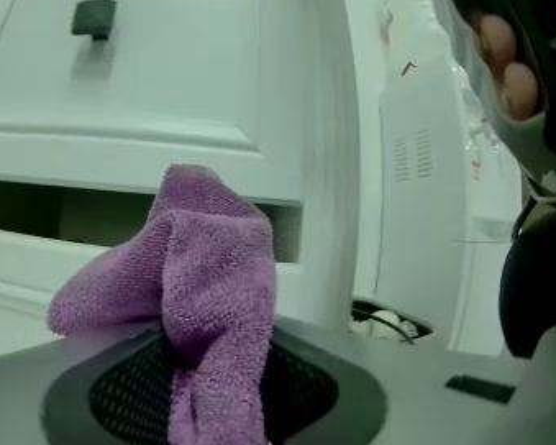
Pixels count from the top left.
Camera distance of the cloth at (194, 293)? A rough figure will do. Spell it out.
Three inches

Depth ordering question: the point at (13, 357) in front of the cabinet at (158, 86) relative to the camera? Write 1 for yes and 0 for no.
1

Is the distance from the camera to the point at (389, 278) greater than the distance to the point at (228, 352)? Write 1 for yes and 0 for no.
1

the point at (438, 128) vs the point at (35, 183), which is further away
The point at (438, 128)

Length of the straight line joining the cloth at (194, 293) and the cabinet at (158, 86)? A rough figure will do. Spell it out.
Five inches

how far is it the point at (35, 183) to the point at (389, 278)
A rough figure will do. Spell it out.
Thirty-one inches

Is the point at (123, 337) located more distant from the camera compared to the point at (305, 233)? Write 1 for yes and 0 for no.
0

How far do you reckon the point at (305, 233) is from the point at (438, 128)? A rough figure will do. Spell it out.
Twenty-four inches

